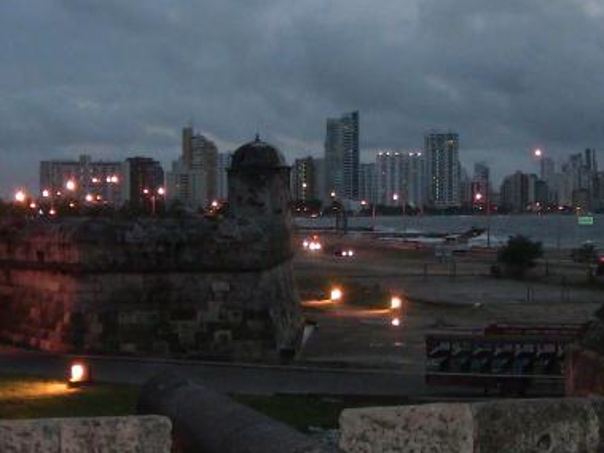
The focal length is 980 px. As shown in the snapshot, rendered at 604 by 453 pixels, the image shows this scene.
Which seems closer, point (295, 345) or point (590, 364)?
point (590, 364)

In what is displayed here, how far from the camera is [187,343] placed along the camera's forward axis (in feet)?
73.3

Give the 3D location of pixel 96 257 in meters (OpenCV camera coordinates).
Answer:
(-4.50, 0.70, 22.33)

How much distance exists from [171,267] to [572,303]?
1961 cm

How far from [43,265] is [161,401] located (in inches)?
765

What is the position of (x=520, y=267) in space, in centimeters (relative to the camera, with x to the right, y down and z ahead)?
(1248, 234, 5489)

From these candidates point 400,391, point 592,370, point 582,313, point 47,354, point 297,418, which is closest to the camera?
point 592,370

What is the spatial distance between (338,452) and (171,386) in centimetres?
221

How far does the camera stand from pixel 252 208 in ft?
102

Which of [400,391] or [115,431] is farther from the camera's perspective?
[400,391]

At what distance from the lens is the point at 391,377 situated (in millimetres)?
19872

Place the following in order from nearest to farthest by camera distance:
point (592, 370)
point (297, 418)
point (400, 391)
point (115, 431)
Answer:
1. point (115, 431)
2. point (592, 370)
3. point (297, 418)
4. point (400, 391)

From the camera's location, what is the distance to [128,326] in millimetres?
22295

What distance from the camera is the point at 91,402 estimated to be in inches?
614

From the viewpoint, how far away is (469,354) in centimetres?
1866

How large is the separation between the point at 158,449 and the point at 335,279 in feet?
144

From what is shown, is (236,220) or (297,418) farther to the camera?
(236,220)

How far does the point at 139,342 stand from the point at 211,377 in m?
3.44

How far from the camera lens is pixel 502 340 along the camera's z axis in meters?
18.9

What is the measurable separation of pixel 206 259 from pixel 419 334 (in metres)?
7.72

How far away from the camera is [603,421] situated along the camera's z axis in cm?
362

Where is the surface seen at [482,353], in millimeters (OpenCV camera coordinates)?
(3489, 2466, 18657)

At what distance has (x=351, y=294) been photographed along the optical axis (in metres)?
40.2
